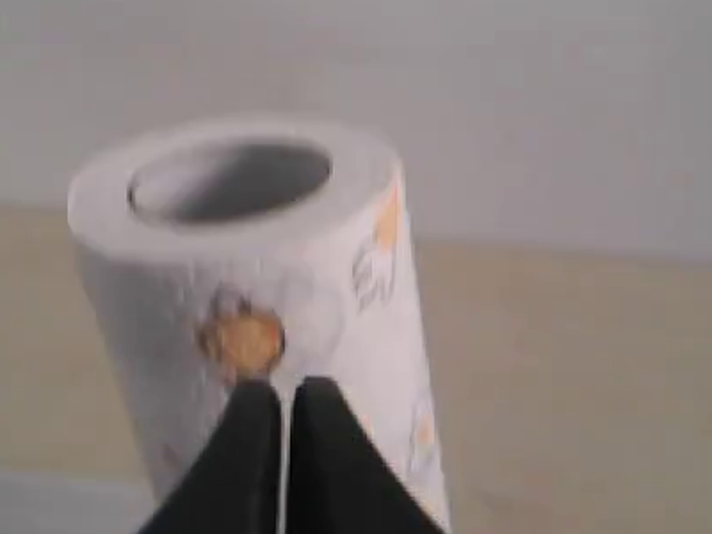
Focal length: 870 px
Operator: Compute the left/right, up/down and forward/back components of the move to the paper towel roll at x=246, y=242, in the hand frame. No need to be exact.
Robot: left 8 millimeters / up 2 millimeters / forward 64 millimeters
